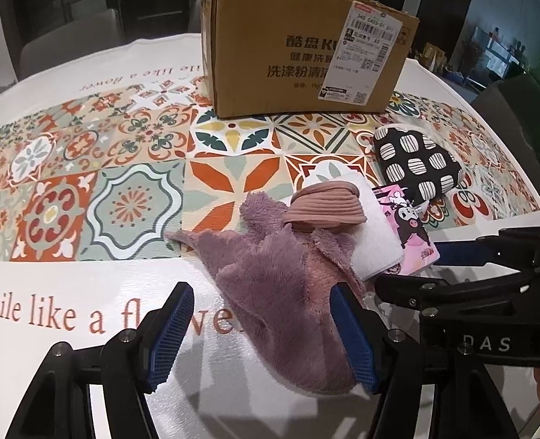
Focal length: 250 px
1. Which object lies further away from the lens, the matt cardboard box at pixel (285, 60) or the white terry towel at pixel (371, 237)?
the matt cardboard box
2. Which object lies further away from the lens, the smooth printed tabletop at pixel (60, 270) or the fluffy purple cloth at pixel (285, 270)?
the smooth printed tabletop
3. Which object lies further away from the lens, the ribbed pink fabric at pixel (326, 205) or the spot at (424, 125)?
the spot at (424, 125)
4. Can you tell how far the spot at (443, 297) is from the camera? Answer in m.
0.091 m
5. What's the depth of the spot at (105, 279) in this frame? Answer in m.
0.146 m
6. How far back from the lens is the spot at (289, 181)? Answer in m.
0.212 m
